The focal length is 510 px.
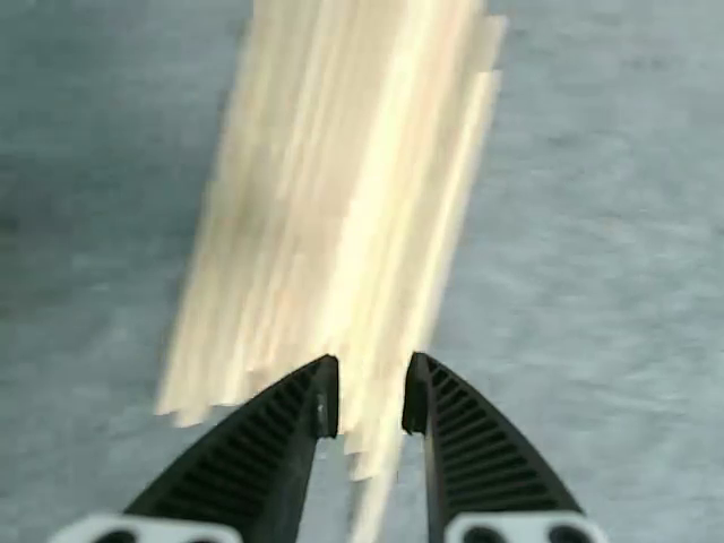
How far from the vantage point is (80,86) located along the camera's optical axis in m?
0.188

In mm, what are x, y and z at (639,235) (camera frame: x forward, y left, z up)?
(221, -114, 16)

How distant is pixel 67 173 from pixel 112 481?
4.36 inches

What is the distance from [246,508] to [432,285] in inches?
5.30

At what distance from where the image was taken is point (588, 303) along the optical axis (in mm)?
215

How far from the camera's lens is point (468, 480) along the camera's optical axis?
0.287 ft

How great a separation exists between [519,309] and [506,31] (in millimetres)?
118

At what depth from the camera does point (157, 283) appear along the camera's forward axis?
0.187m

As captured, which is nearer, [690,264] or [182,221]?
[182,221]

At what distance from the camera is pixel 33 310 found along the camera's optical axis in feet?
0.588

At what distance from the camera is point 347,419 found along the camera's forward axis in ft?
0.639

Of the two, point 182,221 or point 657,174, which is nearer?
point 182,221

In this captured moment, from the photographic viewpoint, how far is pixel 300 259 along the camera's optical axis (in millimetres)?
196

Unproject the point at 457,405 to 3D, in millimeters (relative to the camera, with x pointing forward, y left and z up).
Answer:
(107, -17, -28)

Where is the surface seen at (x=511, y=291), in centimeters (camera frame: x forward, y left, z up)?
(21.0, -5.6, -0.8)

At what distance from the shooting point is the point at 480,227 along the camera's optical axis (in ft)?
0.688

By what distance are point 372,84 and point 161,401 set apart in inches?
5.73

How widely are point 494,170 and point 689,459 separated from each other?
14.8cm

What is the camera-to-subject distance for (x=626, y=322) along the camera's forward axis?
0.217m

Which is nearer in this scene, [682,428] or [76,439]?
[76,439]

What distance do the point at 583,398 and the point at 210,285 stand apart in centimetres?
15.5
